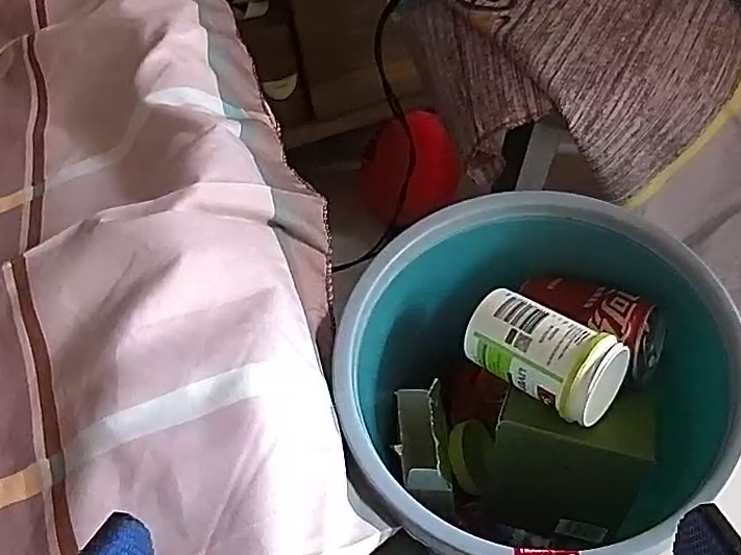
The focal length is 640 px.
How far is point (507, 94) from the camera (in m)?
0.43
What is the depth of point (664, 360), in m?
0.40
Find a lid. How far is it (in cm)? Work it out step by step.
Pixel: (606, 369)
Opposite edges: (578, 413), (623, 344)
Apparent span = sqrt((623 - 578)^2 + (413 - 344)^2) = 82 px
Real span: about 4.6 cm
Depth = focal length * real span / apparent span = 640 * 4.6 / 82 = 35.9 cm
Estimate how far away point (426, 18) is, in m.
0.50
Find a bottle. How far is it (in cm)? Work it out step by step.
Pixel: (529, 346)
Opposite edges: (471, 318), (618, 391)
Apparent span = sqrt((618 - 471)^2 + (391 - 318)^2) = 164 px
Real span: about 9.6 cm
Depth = focal length * real span / apparent span = 640 * 9.6 / 164 = 37.5 cm
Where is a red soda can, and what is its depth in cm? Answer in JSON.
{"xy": [617, 312], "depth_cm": 38.1}
